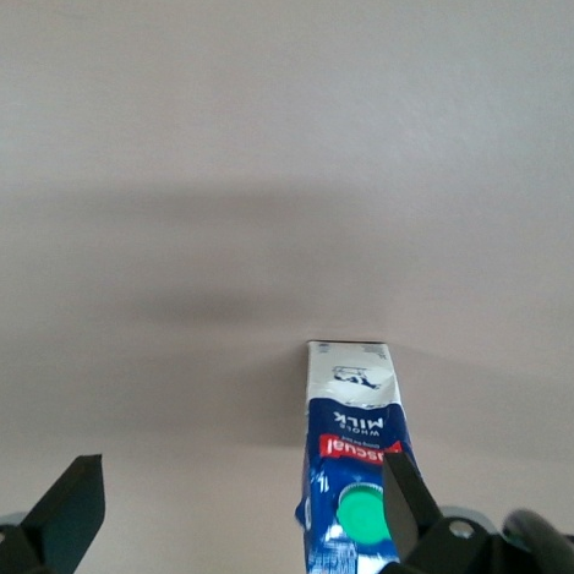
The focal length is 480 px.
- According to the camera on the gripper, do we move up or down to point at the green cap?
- down
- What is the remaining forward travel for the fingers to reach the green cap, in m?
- roughly 0.106 m
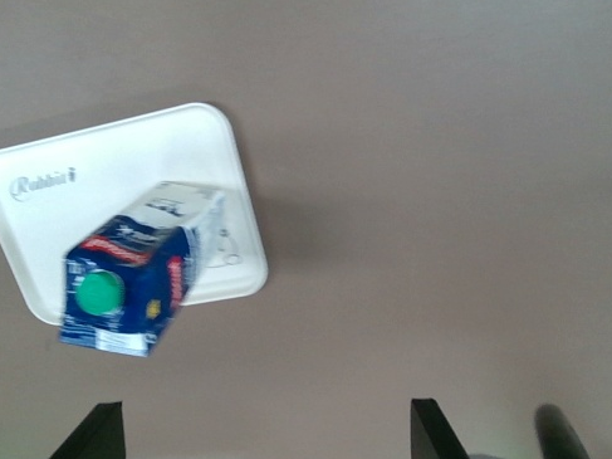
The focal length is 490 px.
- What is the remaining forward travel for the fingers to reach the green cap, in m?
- roughly 0.184 m
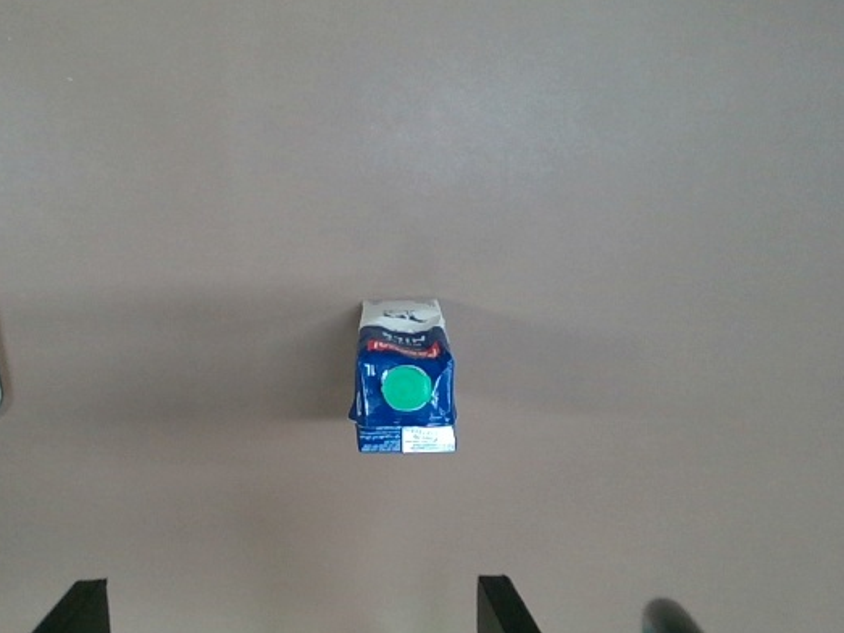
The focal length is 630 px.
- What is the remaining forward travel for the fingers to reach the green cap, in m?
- roughly 0.285 m
